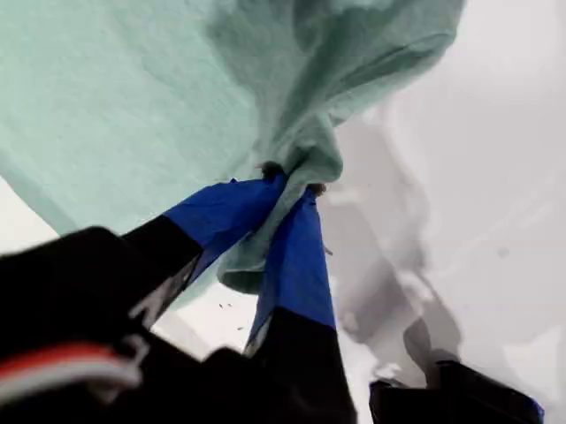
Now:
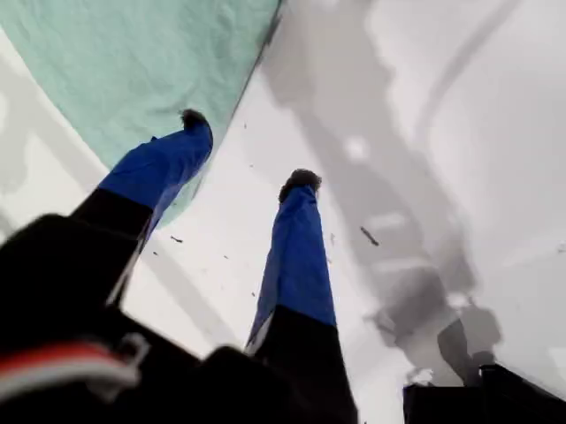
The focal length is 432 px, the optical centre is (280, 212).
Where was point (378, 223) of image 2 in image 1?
[333, 225]
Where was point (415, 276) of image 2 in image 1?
[373, 276]
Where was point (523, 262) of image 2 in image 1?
[480, 260]
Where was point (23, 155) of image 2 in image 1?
out of view
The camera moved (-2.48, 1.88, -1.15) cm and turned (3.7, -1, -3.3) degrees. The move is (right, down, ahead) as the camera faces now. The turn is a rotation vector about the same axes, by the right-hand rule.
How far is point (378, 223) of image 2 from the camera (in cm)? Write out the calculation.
In image 1: (333, 225)
Lens distortion: small
Without the rotation = (333, 225) rotated by (-3.7, 1, 3.3) degrees = (339, 256)
Disparity in x = 339 - 378 = -39 px
Pixels from centre = 339 - 280 = 59 px
Depth = (focal length * move right - pixels from centre * move ahead) / disparity = (432 * (-2.48) - 59 * (-1.15)) / (-39) = (-1071.36 - (-67.85)) / (-39) = -1003.51 / (-39) = 25.7 cm
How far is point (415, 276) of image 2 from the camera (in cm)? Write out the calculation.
In image 1: (373, 276)
Lens distortion: small
Without the rotation = (373, 276) rotated by (-3.7, 1, 3.3) degrees = (377, 311)
Disparity in x = 377 - 415 = -38 px
Pixels from centre = 377 - 280 = 97 px
Depth = (focal length * move right - pixels from centre * move ahead) / disparity = (432 * (-2.48) - 97 * (-1.15)) / (-38) = (-1071.36 - (-111.55)) / (-38) = -959.81 / (-38) = 25.3 cm
